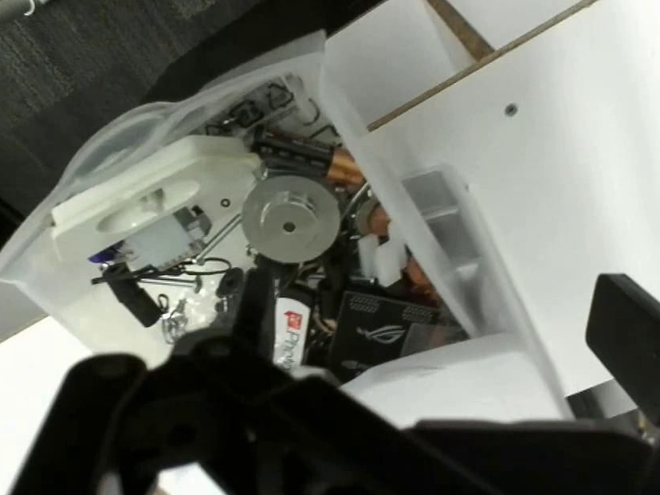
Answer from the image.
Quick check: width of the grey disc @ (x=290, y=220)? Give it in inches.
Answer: approx. 1.7in
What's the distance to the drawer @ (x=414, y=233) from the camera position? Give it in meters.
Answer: approx. 0.225m
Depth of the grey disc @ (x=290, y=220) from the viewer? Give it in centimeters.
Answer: approx. 25.1cm
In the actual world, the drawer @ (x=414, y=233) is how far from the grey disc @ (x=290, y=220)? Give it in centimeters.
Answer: approx. 5.6cm
